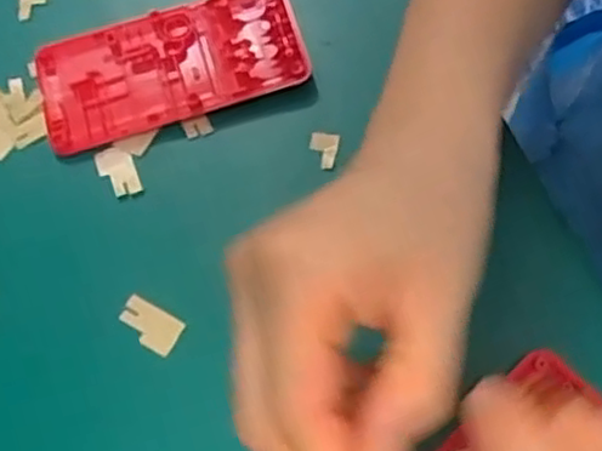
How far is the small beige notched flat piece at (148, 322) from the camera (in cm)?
33.3
